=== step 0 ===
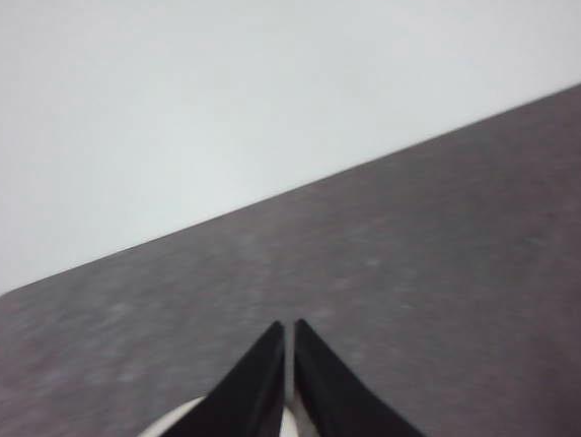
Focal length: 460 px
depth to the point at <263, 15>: 0.68 meters.
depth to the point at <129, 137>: 0.78 meters.
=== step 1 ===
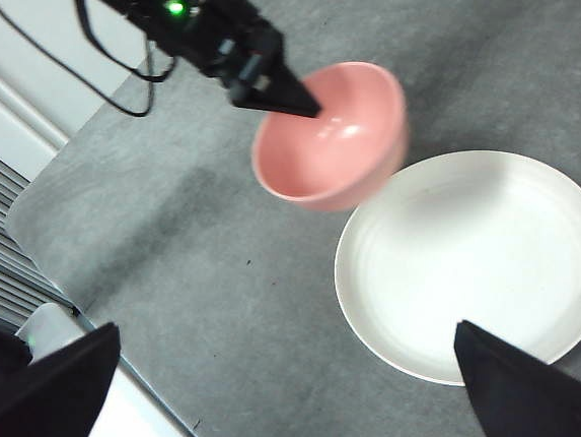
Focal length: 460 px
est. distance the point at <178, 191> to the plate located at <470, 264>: 0.37 meters.
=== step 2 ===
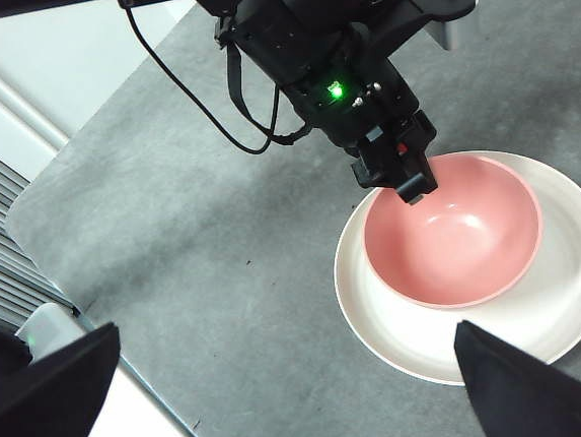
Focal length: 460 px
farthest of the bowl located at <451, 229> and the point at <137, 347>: The point at <137, 347>.
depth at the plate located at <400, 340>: 0.36 meters.
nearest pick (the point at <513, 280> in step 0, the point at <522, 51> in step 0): The point at <513, 280> in step 0.
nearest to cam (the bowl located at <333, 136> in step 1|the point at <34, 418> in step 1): The point at <34, 418> in step 1.
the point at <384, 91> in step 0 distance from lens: 0.71 meters.
